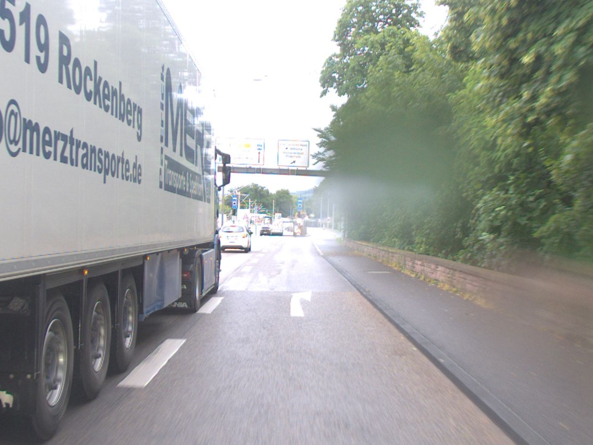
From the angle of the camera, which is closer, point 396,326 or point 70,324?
point 70,324

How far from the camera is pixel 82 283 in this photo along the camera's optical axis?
681 centimetres

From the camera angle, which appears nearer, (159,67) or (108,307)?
(108,307)

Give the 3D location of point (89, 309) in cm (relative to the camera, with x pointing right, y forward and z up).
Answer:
(-168, 653, -68)

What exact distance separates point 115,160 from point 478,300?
991 cm

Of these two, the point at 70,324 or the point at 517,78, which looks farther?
the point at 517,78

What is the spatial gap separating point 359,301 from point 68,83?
11098 millimetres

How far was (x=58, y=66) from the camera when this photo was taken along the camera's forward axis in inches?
208

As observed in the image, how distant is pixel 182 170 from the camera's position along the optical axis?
11245 mm

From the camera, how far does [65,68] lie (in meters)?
5.44

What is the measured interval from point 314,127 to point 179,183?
44268 mm

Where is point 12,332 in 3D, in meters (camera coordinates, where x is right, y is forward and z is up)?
(-1.67, 4.73, -0.62)

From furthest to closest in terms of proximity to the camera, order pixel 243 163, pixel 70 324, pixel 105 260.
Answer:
pixel 243 163
pixel 105 260
pixel 70 324

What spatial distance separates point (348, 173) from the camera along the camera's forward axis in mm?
42967

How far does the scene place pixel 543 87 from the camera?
421 inches

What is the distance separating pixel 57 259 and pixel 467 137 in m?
14.5

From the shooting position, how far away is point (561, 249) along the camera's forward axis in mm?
15018

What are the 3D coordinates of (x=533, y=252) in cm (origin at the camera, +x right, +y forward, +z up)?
(493, 1660, -60)

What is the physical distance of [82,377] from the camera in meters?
6.45

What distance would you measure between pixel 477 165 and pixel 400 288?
3.35 m

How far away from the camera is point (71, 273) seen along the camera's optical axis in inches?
221

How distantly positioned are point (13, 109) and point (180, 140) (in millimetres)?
6339

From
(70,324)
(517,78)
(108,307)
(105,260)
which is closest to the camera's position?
(70,324)
